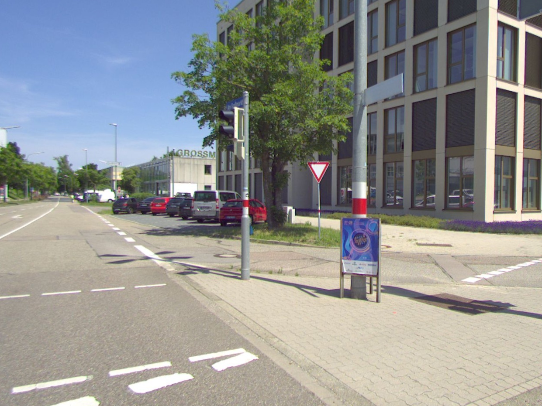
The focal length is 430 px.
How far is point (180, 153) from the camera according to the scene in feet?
245

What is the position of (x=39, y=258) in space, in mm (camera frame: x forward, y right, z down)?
(11486, -5665, 1338)

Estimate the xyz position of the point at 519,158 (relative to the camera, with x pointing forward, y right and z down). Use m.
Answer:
(23.14, 14.08, -2.43)

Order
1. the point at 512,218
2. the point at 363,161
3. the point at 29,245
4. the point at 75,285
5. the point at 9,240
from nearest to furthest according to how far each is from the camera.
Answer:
the point at 75,285
the point at 29,245
the point at 9,240
the point at 512,218
the point at 363,161

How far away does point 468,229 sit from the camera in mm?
19426

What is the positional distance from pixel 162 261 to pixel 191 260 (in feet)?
2.22

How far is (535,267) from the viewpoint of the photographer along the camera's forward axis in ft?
32.2

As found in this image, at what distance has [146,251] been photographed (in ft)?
42.7

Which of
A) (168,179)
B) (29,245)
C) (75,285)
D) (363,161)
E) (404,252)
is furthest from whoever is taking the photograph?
(168,179)

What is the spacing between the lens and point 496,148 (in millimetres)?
22145

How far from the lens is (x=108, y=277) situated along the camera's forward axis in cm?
888

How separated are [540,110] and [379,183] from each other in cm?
1081

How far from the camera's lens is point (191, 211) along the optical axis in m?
26.0

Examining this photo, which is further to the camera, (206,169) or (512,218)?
(206,169)

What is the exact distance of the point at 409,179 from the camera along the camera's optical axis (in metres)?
26.8

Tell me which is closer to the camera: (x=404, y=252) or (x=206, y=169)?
(x=404, y=252)

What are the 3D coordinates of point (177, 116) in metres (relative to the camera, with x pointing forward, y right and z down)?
(19.48, -3.99, -3.64)

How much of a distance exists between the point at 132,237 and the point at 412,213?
55.1 feet

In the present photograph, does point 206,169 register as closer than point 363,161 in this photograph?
No

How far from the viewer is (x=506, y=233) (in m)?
18.5

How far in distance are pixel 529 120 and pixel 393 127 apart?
846 cm

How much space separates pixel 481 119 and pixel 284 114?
11680 mm

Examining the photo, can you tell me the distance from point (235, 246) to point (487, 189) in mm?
14734
